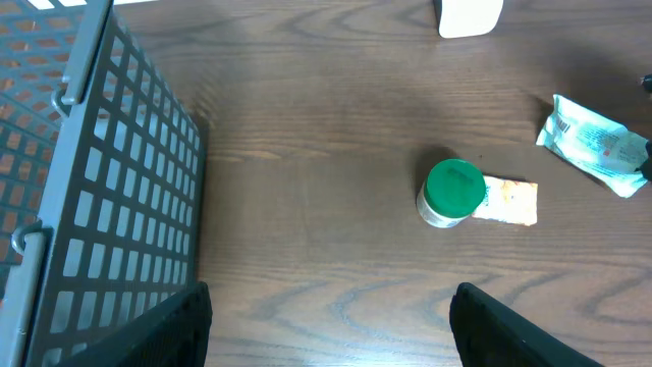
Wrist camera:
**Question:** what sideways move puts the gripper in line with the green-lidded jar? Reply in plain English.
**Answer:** 140 millimeters right.

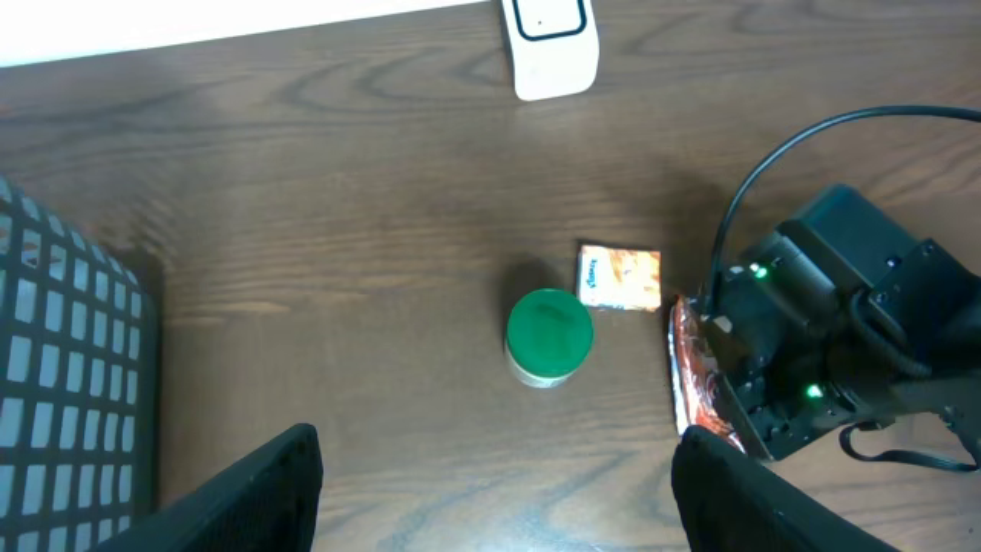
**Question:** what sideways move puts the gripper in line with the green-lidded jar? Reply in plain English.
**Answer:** 42 millimeters right.

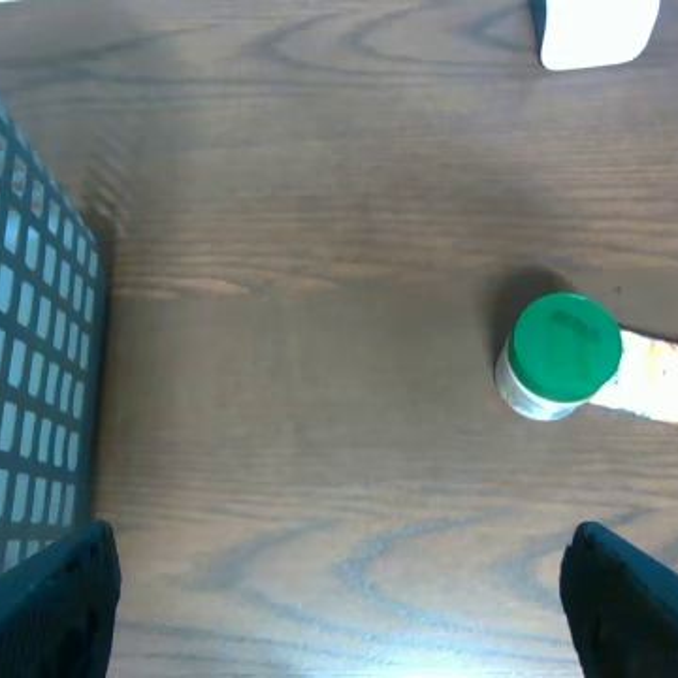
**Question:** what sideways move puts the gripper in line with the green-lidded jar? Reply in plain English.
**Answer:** 135 millimeters right.

